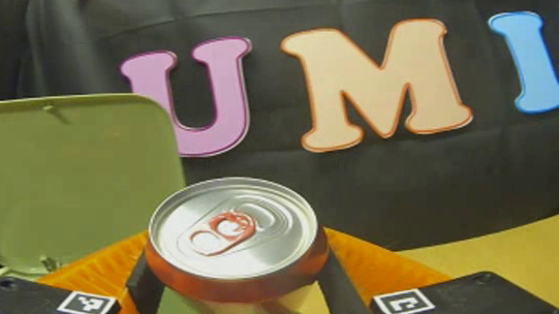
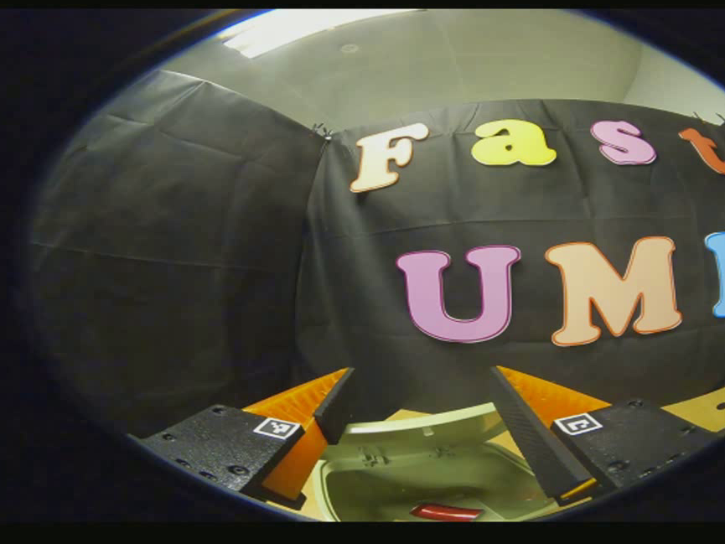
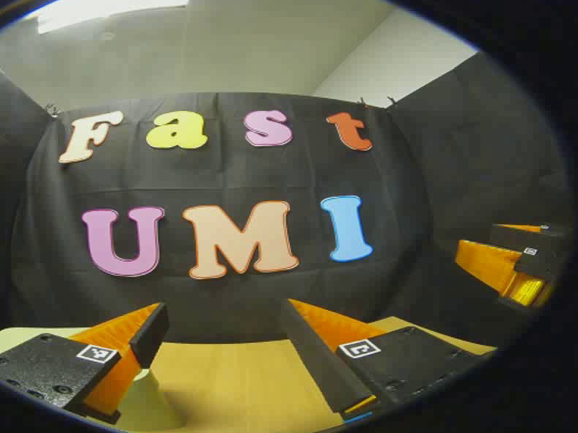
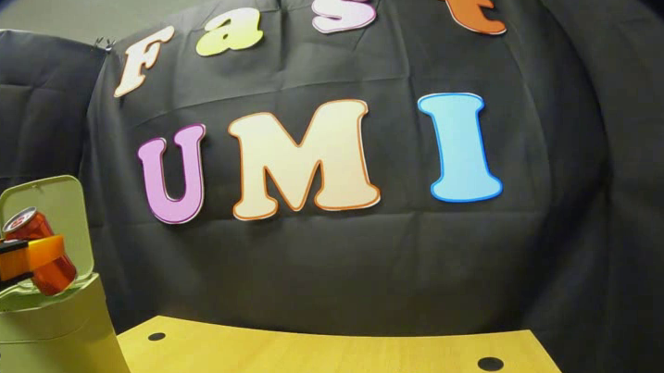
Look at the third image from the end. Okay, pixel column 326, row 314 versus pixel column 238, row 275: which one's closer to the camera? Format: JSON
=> {"estimate": "pixel column 238, row 275"}
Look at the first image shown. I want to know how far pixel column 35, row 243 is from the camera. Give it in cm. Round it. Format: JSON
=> {"estimate_cm": 22}
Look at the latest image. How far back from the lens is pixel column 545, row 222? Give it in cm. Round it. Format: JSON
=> {"estimate_cm": 57}
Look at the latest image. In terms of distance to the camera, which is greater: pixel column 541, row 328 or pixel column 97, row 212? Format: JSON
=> {"estimate": "pixel column 97, row 212"}
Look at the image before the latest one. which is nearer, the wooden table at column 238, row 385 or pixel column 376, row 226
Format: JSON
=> {"estimate": "wooden table at column 238, row 385"}
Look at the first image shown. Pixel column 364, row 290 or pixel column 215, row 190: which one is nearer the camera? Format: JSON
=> {"estimate": "pixel column 364, row 290"}
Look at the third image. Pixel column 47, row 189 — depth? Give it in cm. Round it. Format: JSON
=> {"estimate_cm": 53}
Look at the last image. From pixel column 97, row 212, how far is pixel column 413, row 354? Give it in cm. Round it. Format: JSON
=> {"estimate_cm": 119}
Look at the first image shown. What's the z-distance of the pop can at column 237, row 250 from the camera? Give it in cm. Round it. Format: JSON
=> {"estimate_cm": 11}
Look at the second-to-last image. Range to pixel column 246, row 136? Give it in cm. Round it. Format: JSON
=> {"estimate_cm": 85}
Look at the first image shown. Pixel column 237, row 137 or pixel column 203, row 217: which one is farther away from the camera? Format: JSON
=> {"estimate": "pixel column 237, row 137"}
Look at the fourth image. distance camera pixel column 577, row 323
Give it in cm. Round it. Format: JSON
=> {"estimate_cm": 52}
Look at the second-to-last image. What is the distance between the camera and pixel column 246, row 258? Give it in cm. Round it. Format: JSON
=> {"estimate_cm": 70}
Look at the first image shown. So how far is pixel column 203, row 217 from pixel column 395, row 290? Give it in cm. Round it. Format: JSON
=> {"estimate_cm": 8}
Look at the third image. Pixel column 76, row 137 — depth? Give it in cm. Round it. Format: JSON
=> {"estimate_cm": 64}
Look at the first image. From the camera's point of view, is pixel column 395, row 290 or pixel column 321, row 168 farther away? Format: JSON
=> {"estimate": "pixel column 321, row 168"}
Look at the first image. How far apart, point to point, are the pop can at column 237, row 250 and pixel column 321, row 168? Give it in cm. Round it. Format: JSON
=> {"estimate_cm": 58}
